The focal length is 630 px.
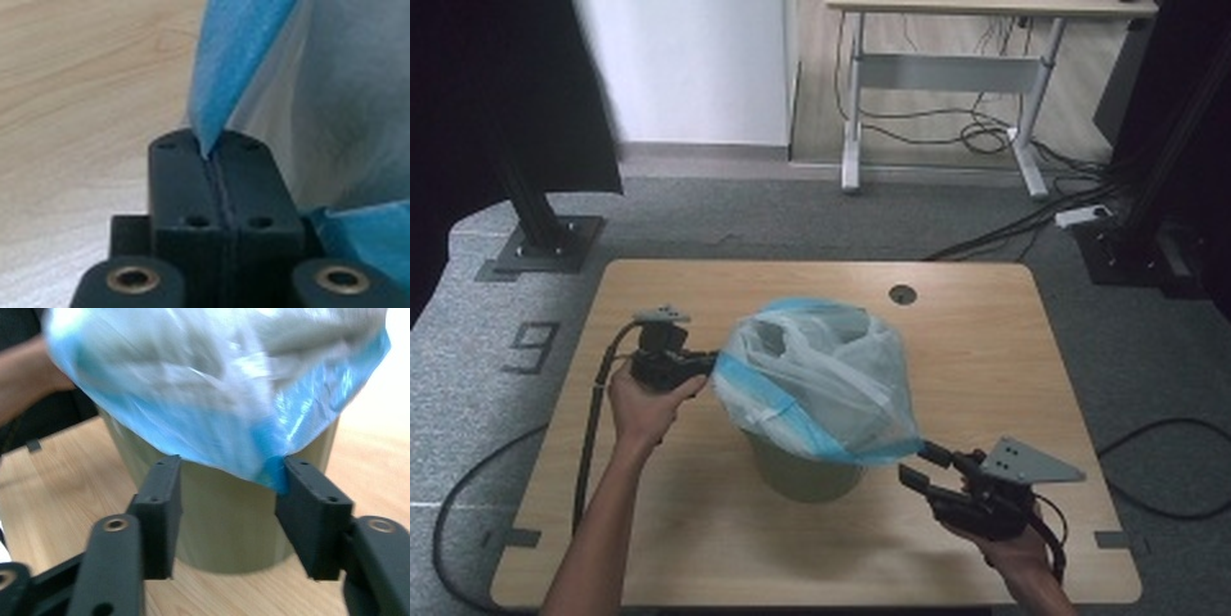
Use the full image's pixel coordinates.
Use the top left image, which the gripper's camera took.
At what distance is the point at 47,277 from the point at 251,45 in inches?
5.93

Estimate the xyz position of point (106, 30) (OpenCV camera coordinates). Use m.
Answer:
(-0.052, -0.064, 0.331)

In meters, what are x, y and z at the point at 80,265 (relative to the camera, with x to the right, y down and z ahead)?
(-0.049, 0.044, 0.243)

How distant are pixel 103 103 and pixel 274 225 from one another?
0.724ft

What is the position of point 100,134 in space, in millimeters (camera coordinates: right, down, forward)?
(-48, -8, 287)

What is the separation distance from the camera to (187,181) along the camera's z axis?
100mm

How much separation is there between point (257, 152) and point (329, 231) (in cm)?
2.2

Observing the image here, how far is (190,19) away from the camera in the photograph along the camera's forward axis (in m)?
0.365

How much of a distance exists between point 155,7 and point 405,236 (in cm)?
28.6

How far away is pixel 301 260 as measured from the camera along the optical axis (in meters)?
0.089

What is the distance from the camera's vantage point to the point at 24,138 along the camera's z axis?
0.269m

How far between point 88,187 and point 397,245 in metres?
0.189

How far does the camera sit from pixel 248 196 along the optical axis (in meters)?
0.097

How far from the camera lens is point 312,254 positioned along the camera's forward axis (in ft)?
0.320

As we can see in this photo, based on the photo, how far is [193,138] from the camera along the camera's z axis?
0.121 meters

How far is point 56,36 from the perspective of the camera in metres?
0.314

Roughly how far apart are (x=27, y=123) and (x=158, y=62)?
8.5 cm

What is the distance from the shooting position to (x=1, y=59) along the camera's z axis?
29.1cm
